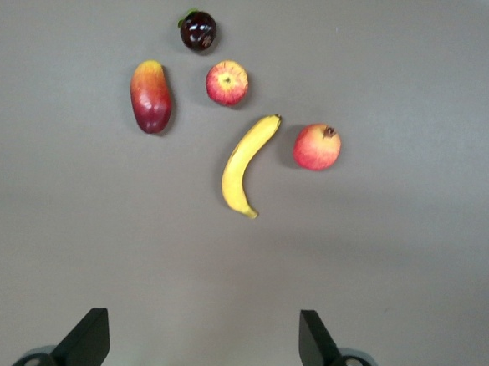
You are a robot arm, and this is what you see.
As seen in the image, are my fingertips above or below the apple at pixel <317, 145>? Below.
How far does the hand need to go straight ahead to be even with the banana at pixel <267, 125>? 409 mm.
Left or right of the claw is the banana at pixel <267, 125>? Right.
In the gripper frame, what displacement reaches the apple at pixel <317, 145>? 160 mm right / 124 mm up / 370 mm forward.
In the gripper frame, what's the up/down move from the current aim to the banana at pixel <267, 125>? 162 mm up.
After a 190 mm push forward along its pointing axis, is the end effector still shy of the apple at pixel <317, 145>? Yes.
